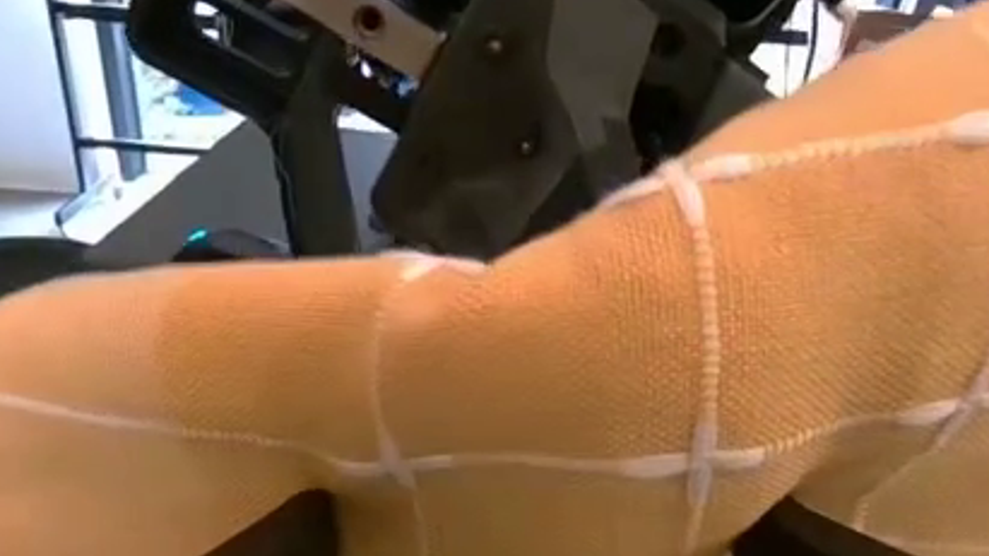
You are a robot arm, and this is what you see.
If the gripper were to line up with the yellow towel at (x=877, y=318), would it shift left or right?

Right.

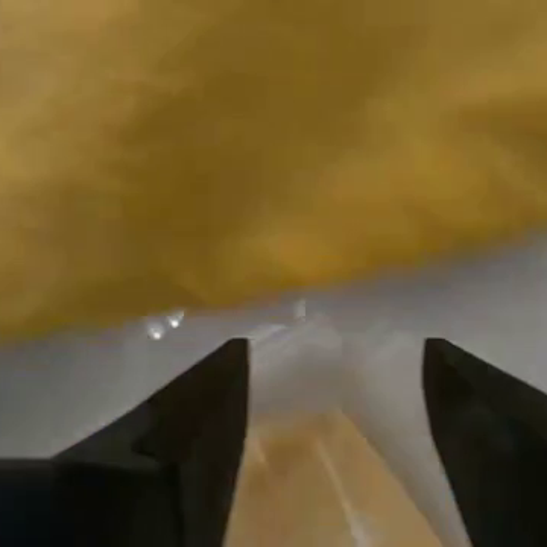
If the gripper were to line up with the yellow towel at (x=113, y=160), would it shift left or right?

Left.

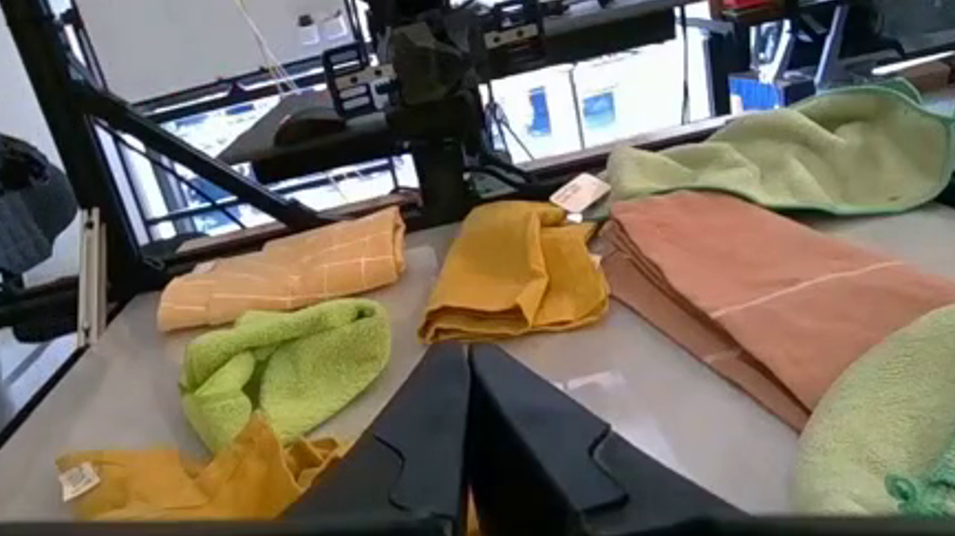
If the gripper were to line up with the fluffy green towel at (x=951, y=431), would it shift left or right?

Right.

